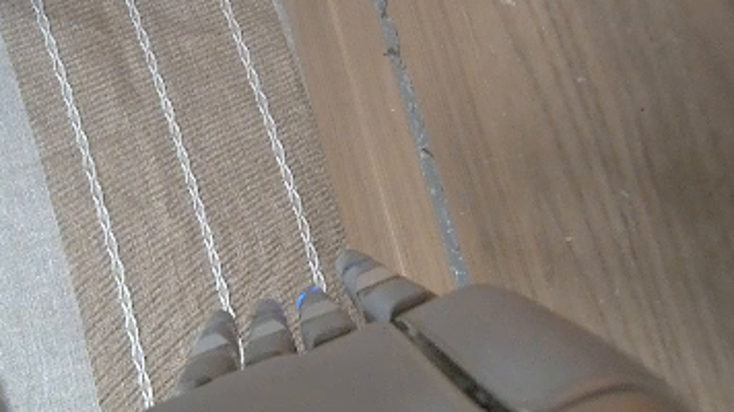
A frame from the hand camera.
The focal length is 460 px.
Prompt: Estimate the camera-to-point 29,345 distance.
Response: 16.0 inches

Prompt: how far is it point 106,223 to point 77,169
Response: 2.6 inches

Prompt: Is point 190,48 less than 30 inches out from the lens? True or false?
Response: True

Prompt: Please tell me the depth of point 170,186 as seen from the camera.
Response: 18.9 inches

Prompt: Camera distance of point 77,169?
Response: 18.0 inches

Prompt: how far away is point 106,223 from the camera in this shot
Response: 17.8 inches

